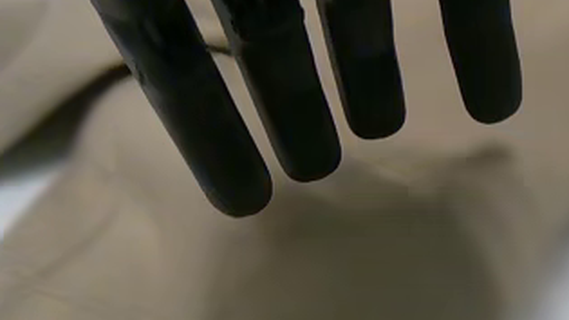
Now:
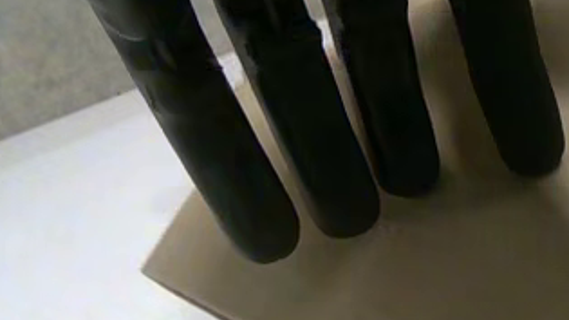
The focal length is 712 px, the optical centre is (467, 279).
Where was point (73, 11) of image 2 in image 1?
out of view
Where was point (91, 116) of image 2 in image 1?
out of view
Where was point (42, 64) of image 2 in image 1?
out of view
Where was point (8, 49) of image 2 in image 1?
out of view
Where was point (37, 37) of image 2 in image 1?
out of view
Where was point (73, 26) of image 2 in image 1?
out of view
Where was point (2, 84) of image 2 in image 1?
out of view
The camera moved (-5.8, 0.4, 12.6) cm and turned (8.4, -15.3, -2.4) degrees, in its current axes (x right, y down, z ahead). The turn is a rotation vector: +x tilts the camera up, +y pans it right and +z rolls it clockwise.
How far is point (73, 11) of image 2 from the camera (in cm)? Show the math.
Match in image 1: out of view, so can't triangulate
Estimated depth ≈ 61.3 cm
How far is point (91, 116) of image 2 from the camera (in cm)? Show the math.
Match in image 1: out of view, so can't triangulate
Estimated depth ≈ 61.0 cm
